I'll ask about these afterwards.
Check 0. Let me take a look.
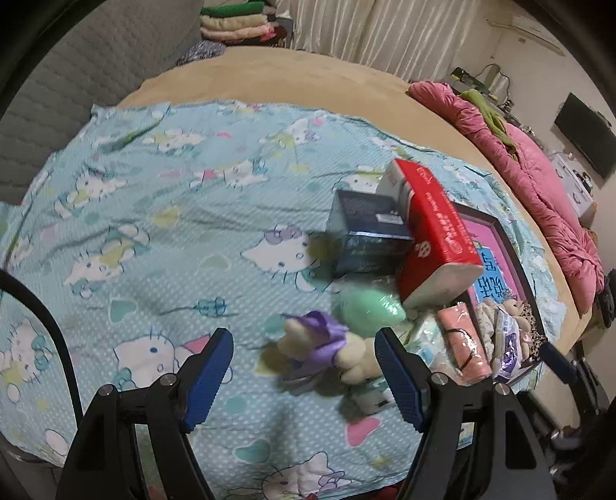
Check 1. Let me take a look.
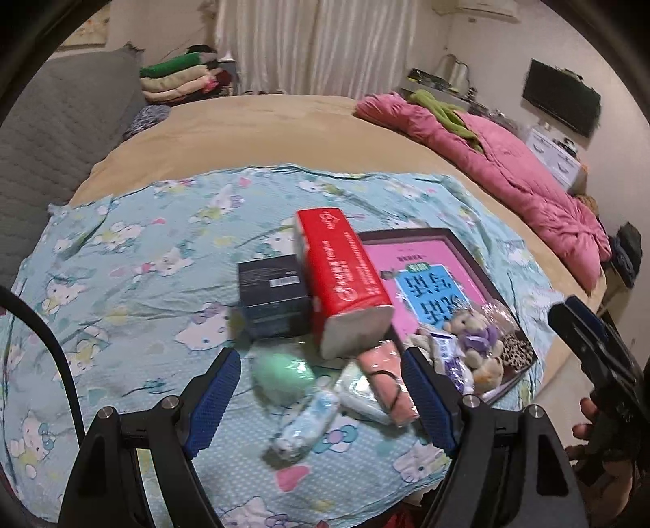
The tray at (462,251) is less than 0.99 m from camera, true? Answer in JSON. {"answer": true}
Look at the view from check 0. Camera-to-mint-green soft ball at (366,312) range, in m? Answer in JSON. {"answer_m": 0.206}
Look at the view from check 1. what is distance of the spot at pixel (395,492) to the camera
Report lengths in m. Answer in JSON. {"answer_m": 0.196}
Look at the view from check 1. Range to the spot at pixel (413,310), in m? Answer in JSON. {"answer_m": 0.335}
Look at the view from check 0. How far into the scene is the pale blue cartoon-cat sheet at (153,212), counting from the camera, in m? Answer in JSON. {"answer_m": 0.242}
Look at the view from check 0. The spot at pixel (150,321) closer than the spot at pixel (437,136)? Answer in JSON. {"answer": true}
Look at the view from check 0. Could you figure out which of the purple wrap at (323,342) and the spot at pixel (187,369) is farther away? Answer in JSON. {"answer": "purple wrap at (323,342)"}
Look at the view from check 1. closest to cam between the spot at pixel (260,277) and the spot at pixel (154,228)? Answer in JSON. {"answer": "spot at pixel (260,277)"}
